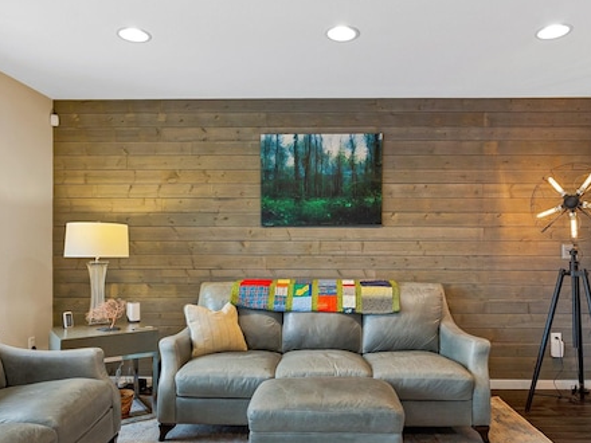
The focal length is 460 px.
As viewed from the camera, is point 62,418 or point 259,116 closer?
point 62,418

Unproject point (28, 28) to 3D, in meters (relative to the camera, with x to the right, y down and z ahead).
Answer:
(-1.53, -1.10, 2.77)

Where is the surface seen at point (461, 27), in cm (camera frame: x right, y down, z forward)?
(95, -110, 271)

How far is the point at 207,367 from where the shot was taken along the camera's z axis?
2.92m

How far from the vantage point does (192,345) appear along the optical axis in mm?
3218

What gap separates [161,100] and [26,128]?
107 centimetres

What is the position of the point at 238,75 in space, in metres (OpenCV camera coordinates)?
(-0.42, -1.07, 3.51)

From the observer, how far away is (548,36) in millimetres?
2799

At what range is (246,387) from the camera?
112 inches

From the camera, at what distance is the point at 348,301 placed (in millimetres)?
3507

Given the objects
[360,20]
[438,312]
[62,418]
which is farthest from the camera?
[438,312]

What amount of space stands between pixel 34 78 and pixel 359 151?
256 centimetres

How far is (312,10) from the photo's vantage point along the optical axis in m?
2.53

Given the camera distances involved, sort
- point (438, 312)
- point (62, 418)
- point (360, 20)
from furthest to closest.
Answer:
point (438, 312) > point (360, 20) > point (62, 418)

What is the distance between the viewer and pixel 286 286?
3608 mm

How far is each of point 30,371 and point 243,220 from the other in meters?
1.93

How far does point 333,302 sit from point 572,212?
6.40ft

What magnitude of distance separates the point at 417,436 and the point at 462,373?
0.52 m

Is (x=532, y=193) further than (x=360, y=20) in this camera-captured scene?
Yes

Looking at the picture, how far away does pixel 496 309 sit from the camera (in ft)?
12.6

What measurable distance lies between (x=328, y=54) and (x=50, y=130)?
98.4 inches

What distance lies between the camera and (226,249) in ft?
13.1

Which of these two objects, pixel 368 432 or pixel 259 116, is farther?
pixel 259 116
